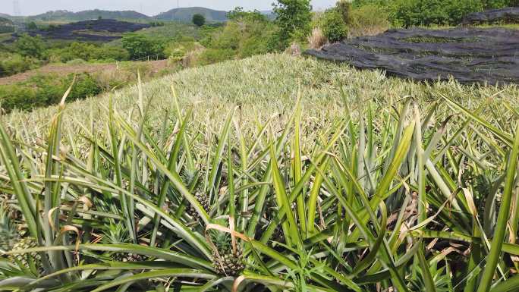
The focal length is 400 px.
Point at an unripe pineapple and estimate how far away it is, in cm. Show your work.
Pixel: (227, 256)
Endpoints: (218, 233), (234, 275)
Span in the image = sqrt((234 - 218)**2 + (275 - 233)**2) = 45 px
Physical span ~ 13.0 cm
Depth = focal length * physical span / span in the image = 400 * 13.0 / 45 = 115.6 cm
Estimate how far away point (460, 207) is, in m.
1.156
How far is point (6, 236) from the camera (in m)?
1.141
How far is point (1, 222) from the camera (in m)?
1.139
